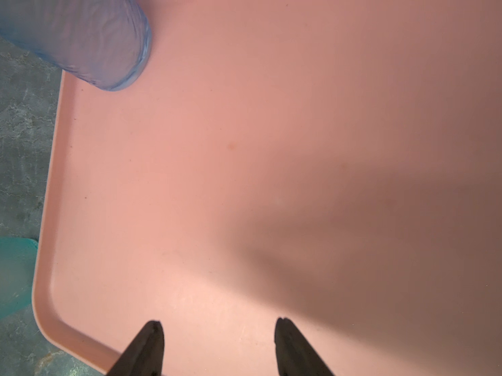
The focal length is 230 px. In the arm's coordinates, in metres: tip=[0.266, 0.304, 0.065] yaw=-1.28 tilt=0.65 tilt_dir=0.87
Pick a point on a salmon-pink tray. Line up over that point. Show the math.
Salmon-pink tray: at (251, 158)
Spot straight below the gripper: (247, 291)
Offset right in the picture ~ 0.004 m
Offset up in the picture ~ 0.078 m
Picture right, in the arm's axes = (cos(yaw), sin(yaw)) = (cos(-1.28), sin(-1.28)) = (0.287, -0.958)
Picture up, in the arm's axes = (-sin(yaw), cos(yaw)) = (0.958, 0.287)
Move = offset right * picture right + offset up * picture up = 0.004 * (0.287, -0.958) + 0.078 * (0.958, 0.287) = (0.076, 0.019) m
Goal = tip + move = (0.266, 0.304) + (0.076, 0.019) = (0.342, 0.323) m
Distance to move = sqrt(0.076**2 + 0.019**2) = 0.078 m
Already lined up (within 0.02 m)? 0.078 >= 0.02, so no
